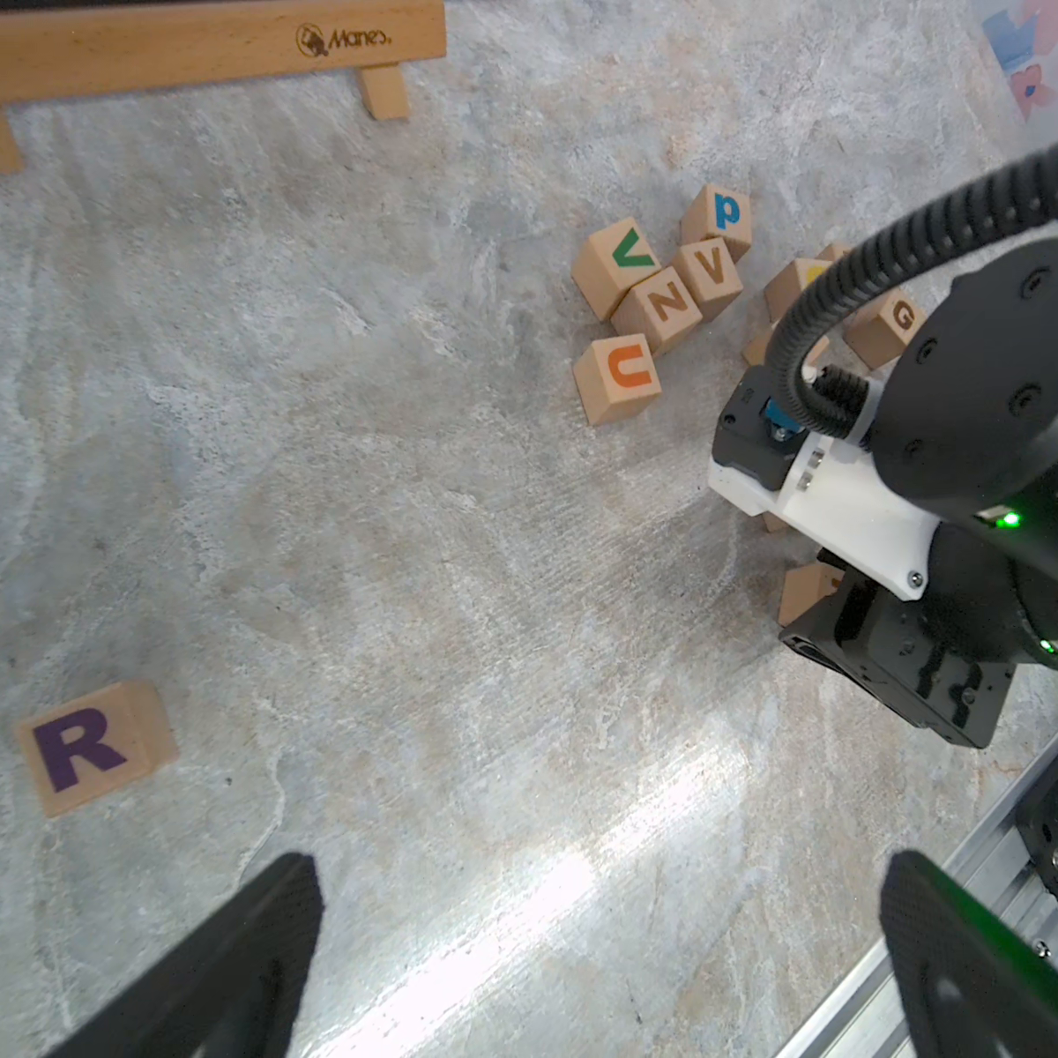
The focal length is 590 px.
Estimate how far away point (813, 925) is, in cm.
30.3
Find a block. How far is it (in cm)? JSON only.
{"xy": [97, 743], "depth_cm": 18.6}
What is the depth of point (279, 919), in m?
0.08
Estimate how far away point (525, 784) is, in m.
0.26
